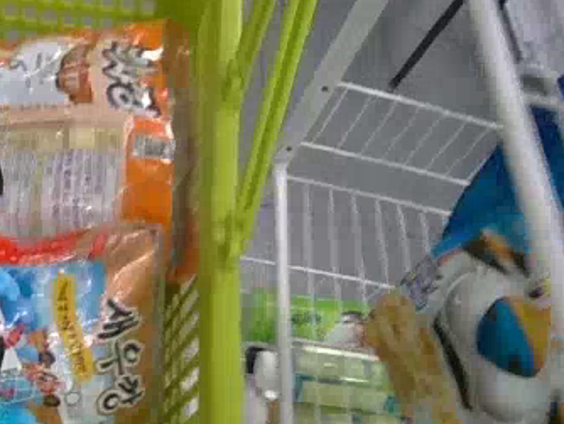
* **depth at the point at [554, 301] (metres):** 0.245
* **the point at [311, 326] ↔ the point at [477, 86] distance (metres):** 1.440
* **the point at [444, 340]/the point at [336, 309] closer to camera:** point at [444, 340]
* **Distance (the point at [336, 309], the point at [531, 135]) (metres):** 0.565
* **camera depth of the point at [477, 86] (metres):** 2.032
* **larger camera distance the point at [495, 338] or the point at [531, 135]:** point at [495, 338]
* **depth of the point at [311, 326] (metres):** 0.794
